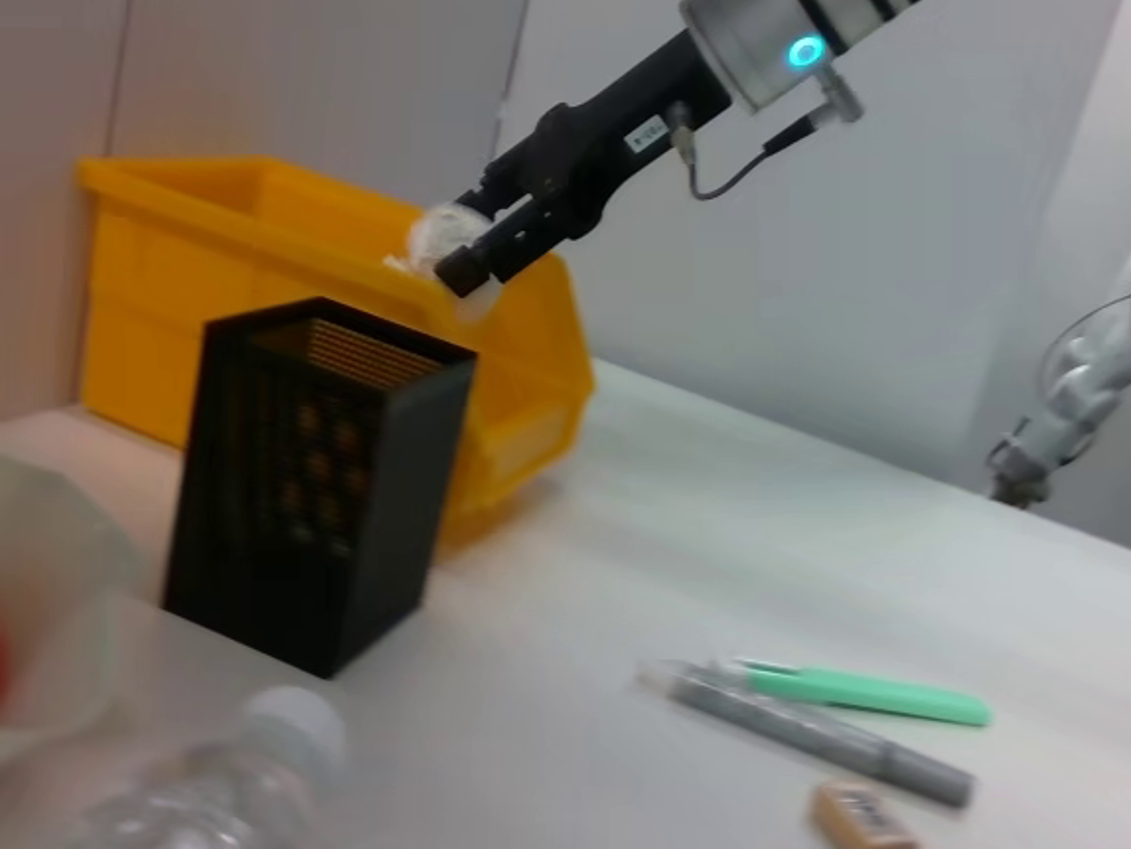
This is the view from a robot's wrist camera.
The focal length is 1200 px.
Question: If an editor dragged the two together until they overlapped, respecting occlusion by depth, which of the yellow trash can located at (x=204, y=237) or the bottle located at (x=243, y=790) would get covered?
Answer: The yellow trash can.

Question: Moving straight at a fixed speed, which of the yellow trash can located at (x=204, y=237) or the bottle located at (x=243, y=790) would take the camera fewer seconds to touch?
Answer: The bottle.

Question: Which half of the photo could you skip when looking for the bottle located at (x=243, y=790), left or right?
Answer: Right.

